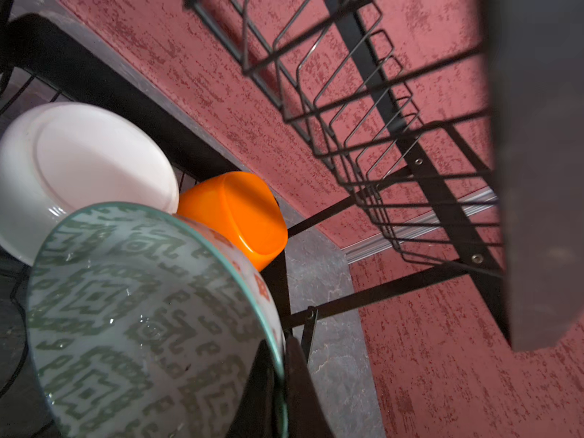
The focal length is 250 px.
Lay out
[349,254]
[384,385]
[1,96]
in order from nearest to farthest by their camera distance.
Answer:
[1,96] → [384,385] → [349,254]

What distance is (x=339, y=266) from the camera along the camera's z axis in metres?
0.626

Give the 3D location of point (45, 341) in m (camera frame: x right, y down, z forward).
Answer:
(-0.112, 0.052, 0.105)

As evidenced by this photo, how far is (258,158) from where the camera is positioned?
1.564 ft

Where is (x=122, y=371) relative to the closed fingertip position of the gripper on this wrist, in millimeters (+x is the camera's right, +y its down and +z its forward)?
(-81, 27, 30)

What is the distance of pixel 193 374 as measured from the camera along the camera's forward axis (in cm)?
13.2

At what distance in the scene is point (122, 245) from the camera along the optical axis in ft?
0.363

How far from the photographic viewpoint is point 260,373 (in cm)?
7.4

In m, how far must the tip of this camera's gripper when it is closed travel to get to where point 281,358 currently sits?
0.021

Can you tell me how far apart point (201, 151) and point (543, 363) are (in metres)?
0.628

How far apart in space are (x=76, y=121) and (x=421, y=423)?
679mm

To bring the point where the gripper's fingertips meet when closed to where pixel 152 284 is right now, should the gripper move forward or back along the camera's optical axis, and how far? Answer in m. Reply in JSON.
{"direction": "forward", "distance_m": 0.036}

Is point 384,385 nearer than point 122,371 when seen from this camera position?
No

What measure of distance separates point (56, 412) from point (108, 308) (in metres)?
0.043

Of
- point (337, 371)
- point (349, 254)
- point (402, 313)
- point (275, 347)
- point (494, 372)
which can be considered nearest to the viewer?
point (275, 347)

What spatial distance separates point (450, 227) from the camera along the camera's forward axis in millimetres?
201

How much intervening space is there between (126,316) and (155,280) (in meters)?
0.024

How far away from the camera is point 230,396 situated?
0.402 feet

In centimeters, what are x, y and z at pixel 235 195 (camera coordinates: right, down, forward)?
(-5.0, -1.9, 21.2)

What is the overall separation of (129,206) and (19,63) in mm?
199

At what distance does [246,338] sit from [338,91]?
1.219ft

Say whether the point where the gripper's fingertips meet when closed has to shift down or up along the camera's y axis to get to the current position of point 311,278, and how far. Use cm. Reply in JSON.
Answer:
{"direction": "down", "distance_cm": 5.9}

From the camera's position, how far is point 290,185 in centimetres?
53.7

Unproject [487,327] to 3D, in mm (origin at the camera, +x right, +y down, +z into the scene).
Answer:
(377, 196, 513)

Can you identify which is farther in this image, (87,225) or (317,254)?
(317,254)

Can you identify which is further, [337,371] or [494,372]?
[494,372]

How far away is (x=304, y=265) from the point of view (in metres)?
0.485
